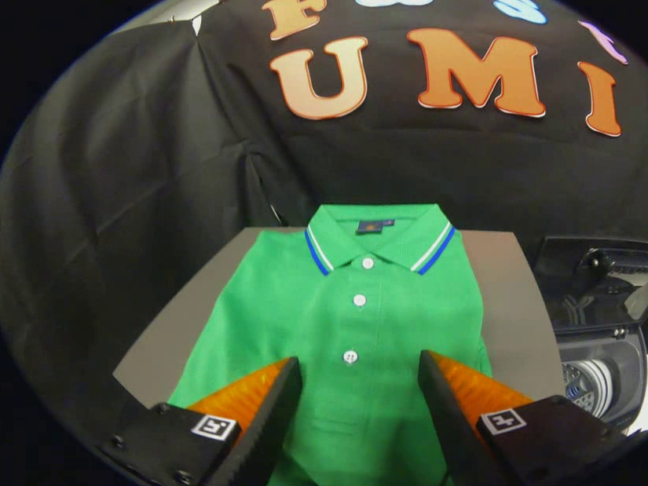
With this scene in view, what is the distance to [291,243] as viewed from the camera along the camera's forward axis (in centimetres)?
29.1

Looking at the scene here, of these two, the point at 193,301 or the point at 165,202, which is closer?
the point at 193,301

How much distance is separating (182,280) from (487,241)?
2.877 ft

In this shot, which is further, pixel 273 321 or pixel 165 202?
pixel 165 202

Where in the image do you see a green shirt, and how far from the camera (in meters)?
(353, 321), 0.177 meters

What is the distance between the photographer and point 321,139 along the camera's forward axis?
81.3 cm

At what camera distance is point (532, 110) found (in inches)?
17.44

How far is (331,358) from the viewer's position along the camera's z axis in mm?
154

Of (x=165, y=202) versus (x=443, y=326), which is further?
(x=165, y=202)

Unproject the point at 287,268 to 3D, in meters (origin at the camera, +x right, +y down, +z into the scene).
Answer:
(-0.037, 0.029, 0.254)

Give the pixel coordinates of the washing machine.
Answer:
(600, 352)

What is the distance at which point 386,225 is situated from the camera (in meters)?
0.275

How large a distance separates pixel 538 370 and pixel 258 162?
1009 millimetres

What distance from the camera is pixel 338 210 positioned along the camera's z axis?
31.3cm

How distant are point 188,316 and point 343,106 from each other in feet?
2.522

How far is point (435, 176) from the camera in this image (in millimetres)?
732

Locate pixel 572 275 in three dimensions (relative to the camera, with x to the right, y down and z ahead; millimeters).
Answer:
(997, 131, 665)

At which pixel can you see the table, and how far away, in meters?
[518, 321], 0.149 meters

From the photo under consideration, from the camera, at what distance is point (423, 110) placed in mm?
611

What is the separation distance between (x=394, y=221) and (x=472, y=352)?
18.1 centimetres
